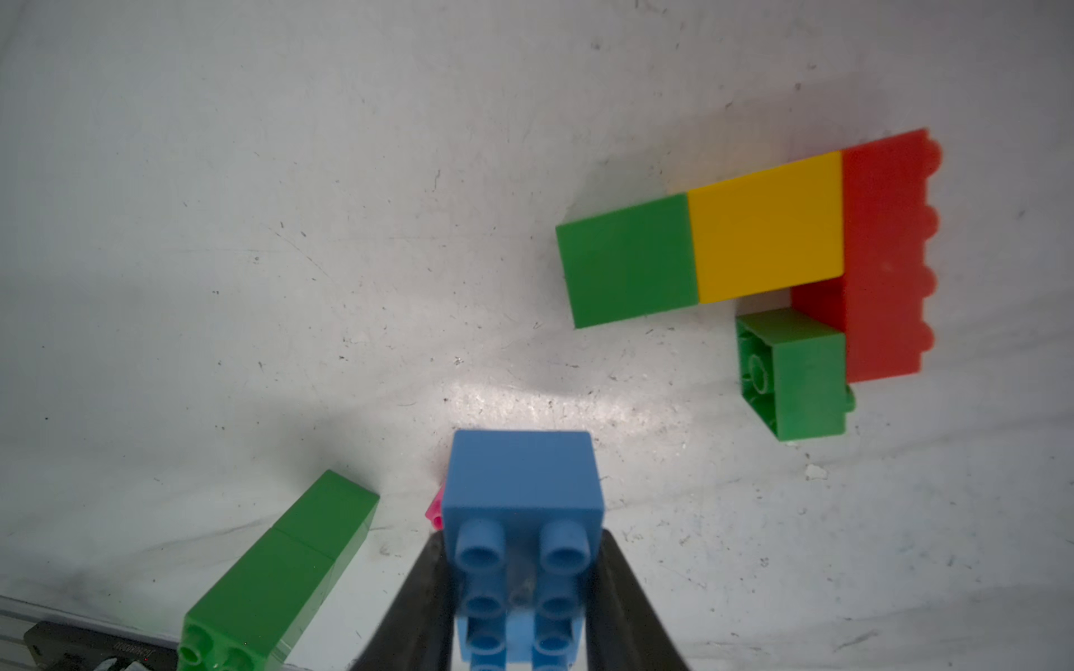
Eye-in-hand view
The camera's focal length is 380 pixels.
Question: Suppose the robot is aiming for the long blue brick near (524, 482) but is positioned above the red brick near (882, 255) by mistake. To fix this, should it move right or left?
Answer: Left.

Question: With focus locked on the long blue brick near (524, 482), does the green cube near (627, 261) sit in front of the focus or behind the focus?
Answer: Behind the focus.

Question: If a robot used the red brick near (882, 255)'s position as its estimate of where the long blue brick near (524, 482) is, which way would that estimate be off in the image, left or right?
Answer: Right.

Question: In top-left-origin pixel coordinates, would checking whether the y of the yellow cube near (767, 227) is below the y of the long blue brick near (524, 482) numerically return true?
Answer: Yes.

